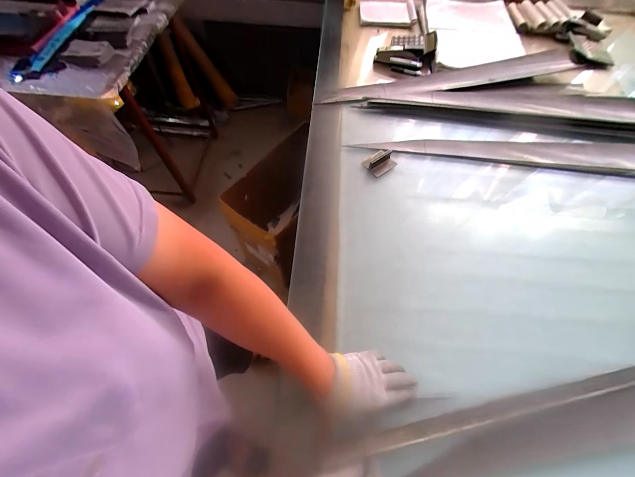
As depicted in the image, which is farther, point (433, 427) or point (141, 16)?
point (141, 16)

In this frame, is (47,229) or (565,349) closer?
(47,229)

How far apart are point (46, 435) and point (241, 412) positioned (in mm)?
1109

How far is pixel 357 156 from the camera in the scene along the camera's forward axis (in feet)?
2.491

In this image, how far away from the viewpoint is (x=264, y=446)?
105.4 centimetres

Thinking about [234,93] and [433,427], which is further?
[234,93]

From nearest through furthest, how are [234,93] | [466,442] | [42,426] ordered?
[42,426]
[466,442]
[234,93]

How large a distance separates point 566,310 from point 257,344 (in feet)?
2.042

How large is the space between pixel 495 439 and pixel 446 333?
168 mm

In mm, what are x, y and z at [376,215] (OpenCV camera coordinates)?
(138, -53, 672)

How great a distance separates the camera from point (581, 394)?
0.497 meters

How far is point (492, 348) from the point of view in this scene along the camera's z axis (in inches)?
21.71

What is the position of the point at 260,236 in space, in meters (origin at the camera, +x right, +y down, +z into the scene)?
(-0.191, -0.008, 0.988)

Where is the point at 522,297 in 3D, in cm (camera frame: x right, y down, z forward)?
(42.3, 12.0, 59.6)

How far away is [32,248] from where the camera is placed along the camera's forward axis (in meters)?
0.169

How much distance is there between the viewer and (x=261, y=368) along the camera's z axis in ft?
3.921

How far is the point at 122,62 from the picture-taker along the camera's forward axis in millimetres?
1025

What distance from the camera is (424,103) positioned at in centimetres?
84.5

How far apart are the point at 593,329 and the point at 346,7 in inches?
57.01

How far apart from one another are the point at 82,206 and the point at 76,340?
87mm

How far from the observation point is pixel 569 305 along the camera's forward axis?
0.593m

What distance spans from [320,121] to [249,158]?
41.62 inches

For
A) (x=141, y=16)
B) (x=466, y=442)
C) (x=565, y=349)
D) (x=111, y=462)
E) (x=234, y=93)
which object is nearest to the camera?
(x=111, y=462)
